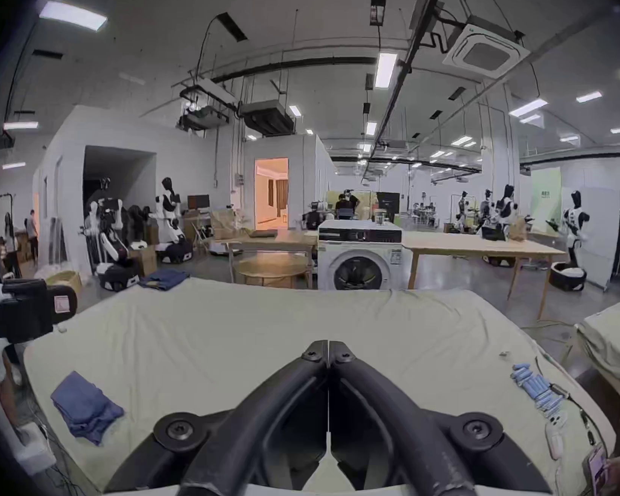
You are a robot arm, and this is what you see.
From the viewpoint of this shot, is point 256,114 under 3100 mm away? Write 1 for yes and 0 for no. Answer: 0
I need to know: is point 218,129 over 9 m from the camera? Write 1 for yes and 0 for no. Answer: 0
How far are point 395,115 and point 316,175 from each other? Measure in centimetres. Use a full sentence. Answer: The segment joining point 395,115 and point 316,175 has a length of 447.4 cm.
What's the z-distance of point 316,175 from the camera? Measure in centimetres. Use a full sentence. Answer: The range from the camera to point 316,175 is 620.2 cm.
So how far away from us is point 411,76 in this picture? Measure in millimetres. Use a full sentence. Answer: Measured from the camera, point 411,76 is 4661 mm away.
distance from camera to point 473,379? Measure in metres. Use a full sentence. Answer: Point 473,379 has a depth from the camera of 0.391 m.
